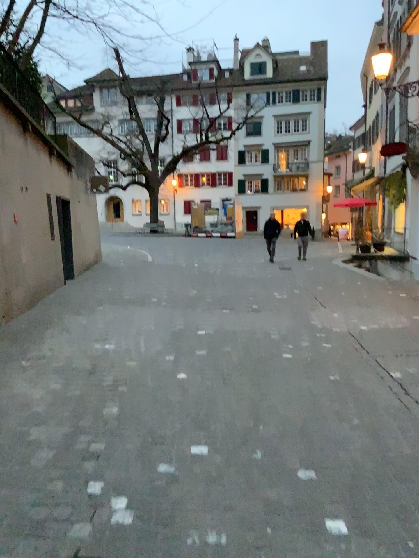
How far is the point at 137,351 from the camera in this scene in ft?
15.9

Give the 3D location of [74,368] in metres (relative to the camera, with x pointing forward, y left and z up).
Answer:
(4.25, 1.23, -0.88)

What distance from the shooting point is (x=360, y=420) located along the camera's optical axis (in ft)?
10.6

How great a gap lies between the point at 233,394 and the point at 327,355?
153 centimetres

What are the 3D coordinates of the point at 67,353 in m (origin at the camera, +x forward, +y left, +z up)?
(4.74, 1.44, -0.82)

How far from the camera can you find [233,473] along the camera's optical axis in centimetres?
252

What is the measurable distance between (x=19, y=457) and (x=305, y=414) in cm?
190

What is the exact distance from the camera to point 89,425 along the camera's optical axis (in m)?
3.08

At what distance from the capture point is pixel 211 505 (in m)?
2.22

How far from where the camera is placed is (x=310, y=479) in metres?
2.47

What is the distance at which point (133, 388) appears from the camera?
3783mm

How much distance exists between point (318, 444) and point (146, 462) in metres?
1.06

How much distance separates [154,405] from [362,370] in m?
2.06

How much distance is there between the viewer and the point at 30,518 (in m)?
2.10

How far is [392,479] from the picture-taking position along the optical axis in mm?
2486

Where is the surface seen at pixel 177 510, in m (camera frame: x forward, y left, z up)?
(2.17, 0.15, -1.11)
